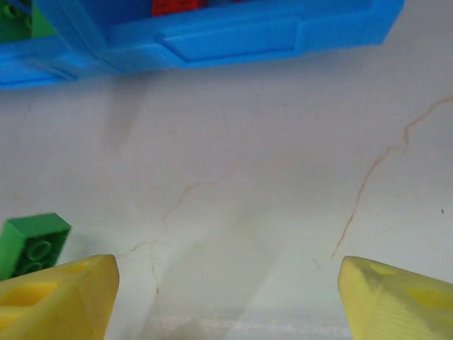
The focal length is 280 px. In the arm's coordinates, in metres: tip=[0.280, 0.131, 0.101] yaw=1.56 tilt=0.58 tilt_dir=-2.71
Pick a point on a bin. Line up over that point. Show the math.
Bin: at (233, 39)
Going straight down, the gripper lands at: (265, 230)
Error right in the picture ≈ -0.008 m
Error up in the picture ≈ 0.102 m
Picture right, in the arm's axes = (cos(yaw), sin(yaw)) = (cos(1.56), sin(1.56)) = (0.011, 1.000)
Picture up, in the arm's axes = (-sin(yaw), cos(yaw)) = (-1.000, 0.011)
Move = error right × picture right + error up × picture up = -0.008 × (0.011, 1.000) + 0.102 × (-1.000, 0.011) = (-0.102, -0.007) m
New position = tip + move = (0.280, 0.131) + (-0.102, -0.007) = (0.178, 0.124) m
Length of the move = √((-0.102)² + (-0.007)²) = 0.102 m
Lined up to begin with (within 0.02 m)? 0.102 ≥ 0.02, so no
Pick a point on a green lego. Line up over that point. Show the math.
Green lego: at (32, 244)
Going straight down, the gripper lands at: (265, 230)
Error right in the picture ≈ -0.130 m
Error up in the picture ≈ -0.006 m
Picture right, in the arm's axes = (cos(yaw), sin(yaw)) = (cos(1.56), sin(1.56)) = (0.011, 1.000)
Picture up, in the arm's axes = (-sin(yaw), cos(yaw)) = (-1.000, 0.011)
Move = error right × picture right + error up × picture up = -0.130 × (0.011, 1.000) + (-0.006) × (-1.000, 0.011) = (0.005, -0.130) m
New position = tip + move = (0.280, 0.131) + (0.005, -0.130) = (0.285, 0.001) m
Length of the move = √(0.005² + (-0.130)²) = 0.130 m
Lined up to begin with (within 0.02 m)? 0.130 ≥ 0.02, so no
